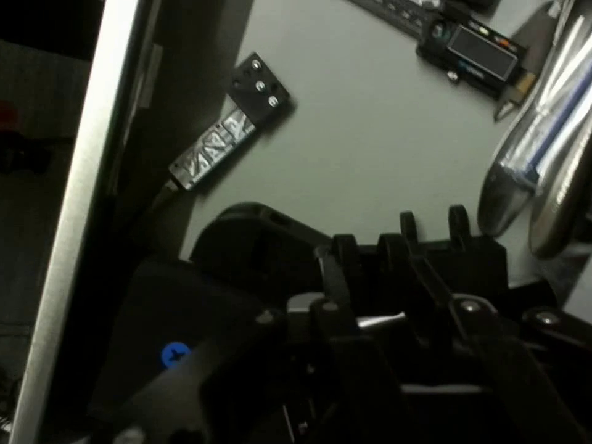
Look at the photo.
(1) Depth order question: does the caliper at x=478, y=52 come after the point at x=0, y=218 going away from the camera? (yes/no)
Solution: No.
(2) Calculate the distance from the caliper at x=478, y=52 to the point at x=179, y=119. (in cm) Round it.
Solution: 20
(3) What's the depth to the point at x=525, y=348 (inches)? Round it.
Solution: 4
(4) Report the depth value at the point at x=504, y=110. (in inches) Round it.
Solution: 12
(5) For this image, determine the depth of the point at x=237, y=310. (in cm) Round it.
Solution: 31
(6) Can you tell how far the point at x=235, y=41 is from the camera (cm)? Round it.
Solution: 29
